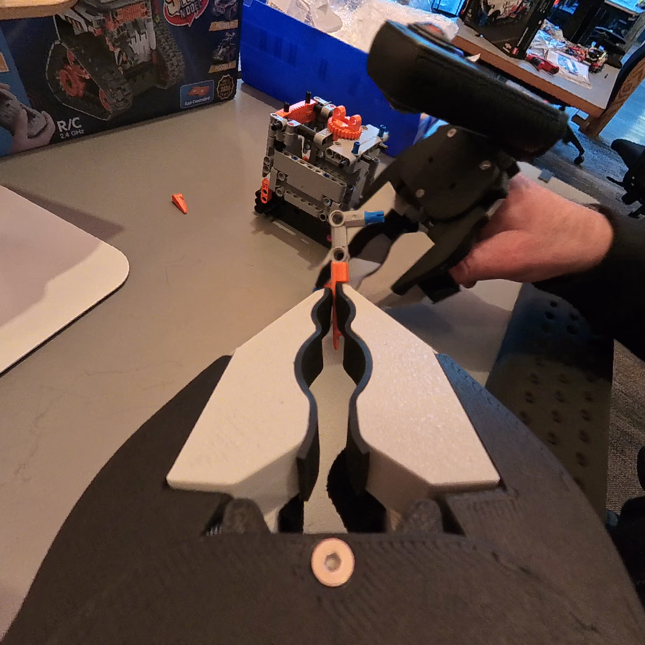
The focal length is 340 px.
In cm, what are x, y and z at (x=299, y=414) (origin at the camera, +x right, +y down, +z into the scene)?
(-0.5, 2.1, 7.7)

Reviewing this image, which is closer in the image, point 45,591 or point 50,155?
point 45,591

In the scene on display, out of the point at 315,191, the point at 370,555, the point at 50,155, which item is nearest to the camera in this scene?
the point at 370,555

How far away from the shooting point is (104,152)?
1.170ft

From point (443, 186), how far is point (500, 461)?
190 mm

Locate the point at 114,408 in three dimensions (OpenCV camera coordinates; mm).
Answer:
(-126, 53, 213)

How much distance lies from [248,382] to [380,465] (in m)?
0.038

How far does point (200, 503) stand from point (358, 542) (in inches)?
1.13

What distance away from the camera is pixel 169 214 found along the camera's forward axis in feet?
1.063

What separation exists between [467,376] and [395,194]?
7.61 inches

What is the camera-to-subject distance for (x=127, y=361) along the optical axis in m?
0.233

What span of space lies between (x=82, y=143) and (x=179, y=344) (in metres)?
0.265

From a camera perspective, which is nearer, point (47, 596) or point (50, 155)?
point (47, 596)

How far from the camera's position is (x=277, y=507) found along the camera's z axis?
0.241ft

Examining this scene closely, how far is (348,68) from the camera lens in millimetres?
437

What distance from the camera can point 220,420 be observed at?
7.6cm

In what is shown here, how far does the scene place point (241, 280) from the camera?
0.296 meters

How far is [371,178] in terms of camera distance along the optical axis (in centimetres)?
32.7

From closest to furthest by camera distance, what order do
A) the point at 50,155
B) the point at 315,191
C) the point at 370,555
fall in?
1. the point at 370,555
2. the point at 315,191
3. the point at 50,155

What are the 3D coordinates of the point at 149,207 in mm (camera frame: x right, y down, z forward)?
(-159, -106, 324)

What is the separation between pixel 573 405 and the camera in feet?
0.878
